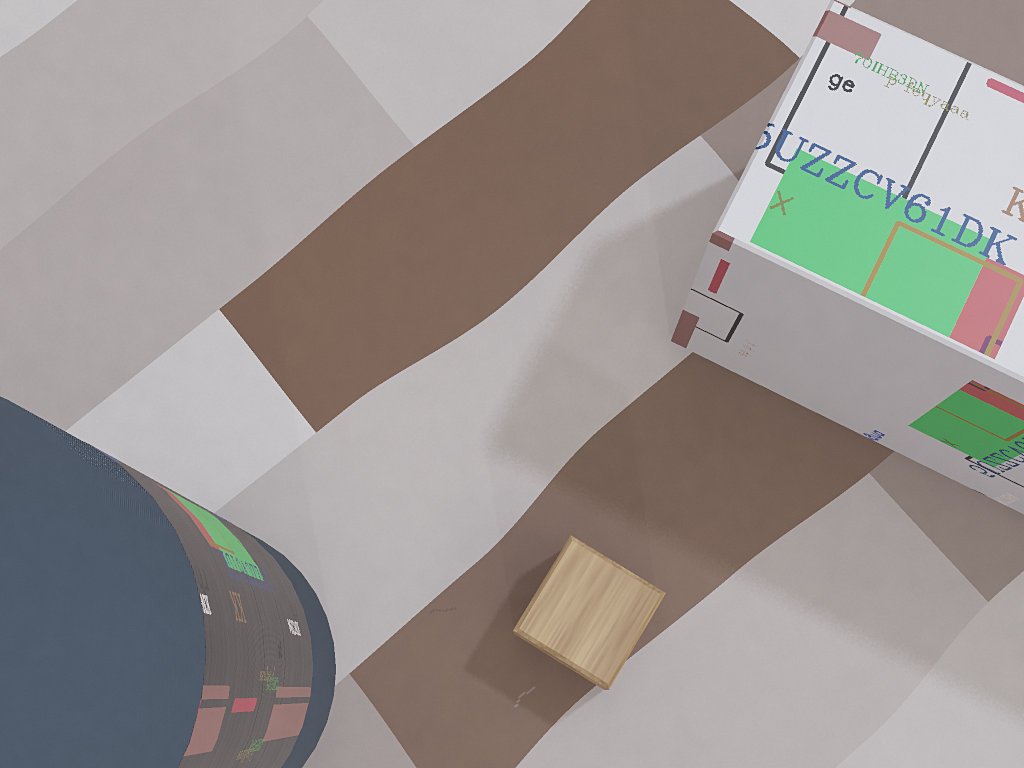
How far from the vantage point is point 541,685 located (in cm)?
36.9

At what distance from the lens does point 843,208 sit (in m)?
0.295

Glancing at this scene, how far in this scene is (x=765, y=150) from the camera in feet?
0.976

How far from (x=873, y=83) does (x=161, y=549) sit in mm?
175

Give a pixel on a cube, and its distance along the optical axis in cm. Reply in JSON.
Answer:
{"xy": [589, 613], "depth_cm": 34.7}

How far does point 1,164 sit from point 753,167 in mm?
214

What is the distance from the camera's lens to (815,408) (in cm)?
37.8

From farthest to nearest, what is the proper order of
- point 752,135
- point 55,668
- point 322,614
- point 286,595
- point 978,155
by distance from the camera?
point 752,135 > point 322,614 > point 286,595 > point 978,155 > point 55,668

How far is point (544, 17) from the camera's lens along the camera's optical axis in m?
0.406

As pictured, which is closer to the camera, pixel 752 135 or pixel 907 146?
pixel 907 146

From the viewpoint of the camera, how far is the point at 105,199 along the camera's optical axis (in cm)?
39.7

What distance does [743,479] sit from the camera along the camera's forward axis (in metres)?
0.379

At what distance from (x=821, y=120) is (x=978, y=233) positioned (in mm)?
39

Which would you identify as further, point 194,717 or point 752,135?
point 752,135

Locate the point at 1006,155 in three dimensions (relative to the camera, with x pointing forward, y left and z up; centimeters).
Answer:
(29.6, -9.9, 4.6)

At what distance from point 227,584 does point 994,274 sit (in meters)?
0.160

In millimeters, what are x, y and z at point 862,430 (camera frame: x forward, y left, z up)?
(376, -89, -12)

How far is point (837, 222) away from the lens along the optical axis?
294mm
